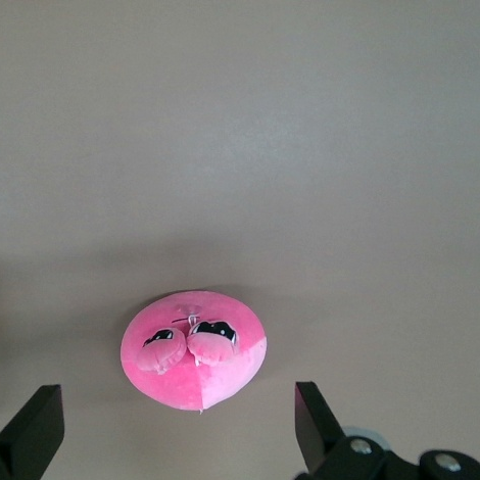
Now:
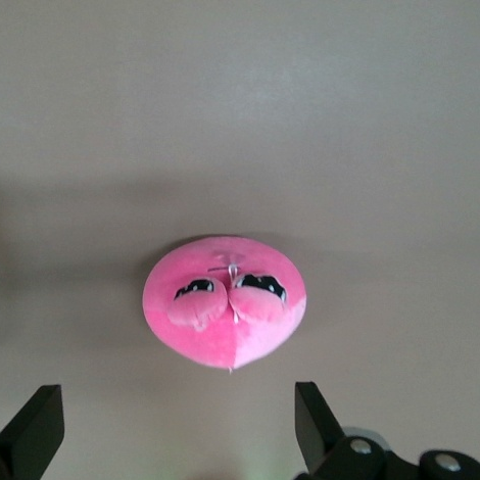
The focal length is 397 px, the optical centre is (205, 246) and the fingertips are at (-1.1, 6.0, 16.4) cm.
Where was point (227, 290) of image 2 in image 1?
[185, 337]
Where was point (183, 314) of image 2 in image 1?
[147, 360]
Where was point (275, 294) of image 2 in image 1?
[225, 337]
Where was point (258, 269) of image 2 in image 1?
[215, 316]
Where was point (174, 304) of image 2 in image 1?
[140, 354]
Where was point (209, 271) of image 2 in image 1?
[173, 322]
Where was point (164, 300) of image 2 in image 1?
[135, 352]
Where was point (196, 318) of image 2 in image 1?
[157, 363]
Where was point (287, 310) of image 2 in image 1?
[242, 351]
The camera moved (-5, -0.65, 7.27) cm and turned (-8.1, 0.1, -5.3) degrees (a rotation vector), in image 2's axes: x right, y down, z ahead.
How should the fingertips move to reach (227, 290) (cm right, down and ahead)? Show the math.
Same point in image 1: (185, 337)
Lens distortion: small
Without the rotation = (185, 337) rotated by (8.1, -0.1, 5.3) degrees = (179, 277)
Parallax in x = 179 - 227 = -48 px
Pixels from centre = 179 - 205 = -26 px
Depth = (focal length * move right - pixels from centre * move ahead) / parallax = (397 * (-5) - (-26) * 7.27) / (-48) = (-1985 - (-189.02)) / (-48) = -1795.98 / (-48) = 37.4 cm
Right of the camera = (x - centre x) * depth / focal length = (227 - 205) * 37.4 / 397 = 2.1 cm
Down from the camera = (y - centre y) * depth / focal length = (290 - 246) * 37.4 / 397 = 4.1 cm
Offset = (right, down, depth) - fingertips = (2.1, 4.1, 37.4) - (-1.1, 6.0, 16.4) = (3.2, -1.9, 21.0) cm
Between the fingers? no
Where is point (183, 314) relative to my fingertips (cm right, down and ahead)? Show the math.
Same point in image 1: (147, 360)
Lens distortion: small
Without the rotation = (147, 360) rotated by (8.1, -0.1, 5.3) degrees = (141, 296)
Parallax in x = 141 - 183 = -42 px
Pixels from centre = 141 - 205 = -64 px
Depth = (focal length * move right - pixels from centre * move ahead) / parallax = (397 * (-5) - (-64) * 7.27) / (-42) = (-1985 - (-465.28)) / (-42) = -1519.72 / (-42) = 36.2 cm
Right of the camera = (x - centre x) * depth / focal length = (183 - 205) * 36.2 / 397 = -2.0 cm
Down from the camera = (y - centre y) * depth / focal length = (314 - 246) * 36.2 / 397 = 6.2 cm
Offset = (right, down, depth) - fingertips = (-2.0, 6.2, 36.2) - (-1.1, 6.0, 16.4) = (-0.9, 0.2, 19.8) cm
Between the fingers? no
